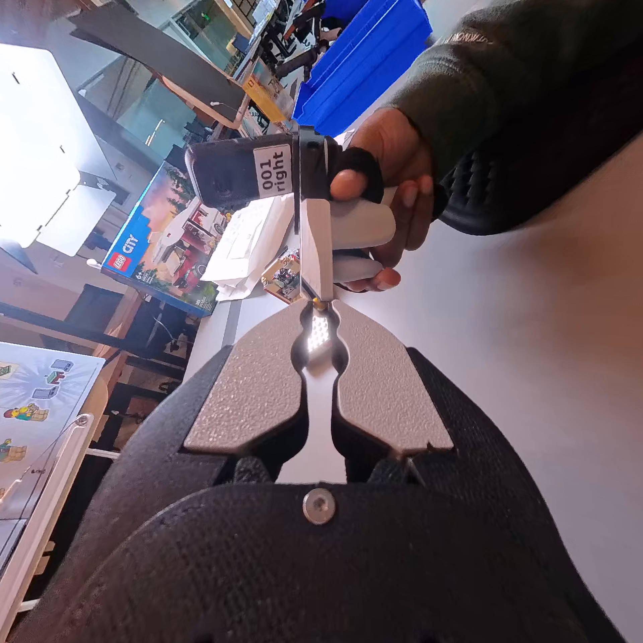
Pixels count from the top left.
I'd like the distance from the camera to the spot at pixel (372, 324). (in cm)
about 10.8 cm
Which has the larger distance to the camera, the spot at pixel (417, 313) or the spot at pixel (116, 63)?
the spot at pixel (116, 63)
Which is the closer of the two, the spot at pixel (128, 39) or the spot at pixel (386, 129)?
the spot at pixel (386, 129)
Using depth, how far is the spot at pixel (116, 63) from the spot at pixel (9, 14), in cm?
about 122.1 cm
